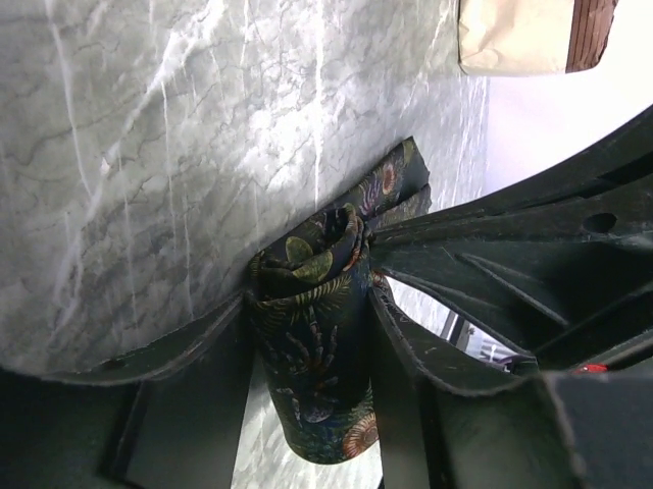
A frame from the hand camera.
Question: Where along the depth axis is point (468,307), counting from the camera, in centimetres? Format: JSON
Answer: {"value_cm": 16.2}

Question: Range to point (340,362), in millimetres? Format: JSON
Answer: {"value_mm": 132}

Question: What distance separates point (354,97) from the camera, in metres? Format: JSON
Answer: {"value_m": 0.200}

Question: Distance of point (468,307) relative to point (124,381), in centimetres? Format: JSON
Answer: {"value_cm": 13.6}

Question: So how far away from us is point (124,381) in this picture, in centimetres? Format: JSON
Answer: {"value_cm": 5.9}

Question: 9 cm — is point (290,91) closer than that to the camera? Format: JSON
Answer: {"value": false}

